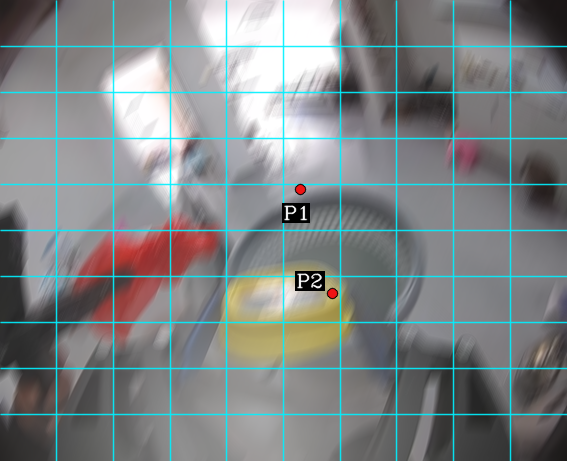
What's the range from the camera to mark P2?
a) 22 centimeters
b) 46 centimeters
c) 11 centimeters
c
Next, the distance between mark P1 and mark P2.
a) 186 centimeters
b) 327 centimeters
a
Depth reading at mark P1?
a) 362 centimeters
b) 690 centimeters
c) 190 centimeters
c
